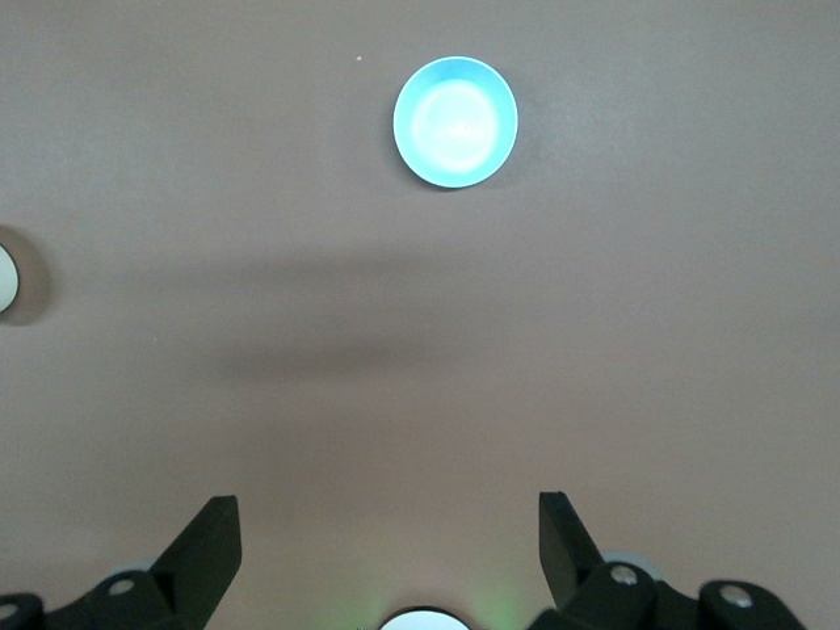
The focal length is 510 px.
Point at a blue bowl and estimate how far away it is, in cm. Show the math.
Pixel: (456, 120)
Edge pixels: (455, 57), (455, 188)
Size in the image = 188 - 57 = 131 px
True size ≈ 12.5 cm
Distance = focal length * true size / size in the image = 510 * 12.5 / 131 = 48.7 cm
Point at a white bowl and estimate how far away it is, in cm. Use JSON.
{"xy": [7, 276], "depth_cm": 56.8}
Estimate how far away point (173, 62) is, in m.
0.528
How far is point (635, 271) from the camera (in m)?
0.556
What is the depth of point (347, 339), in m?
0.592
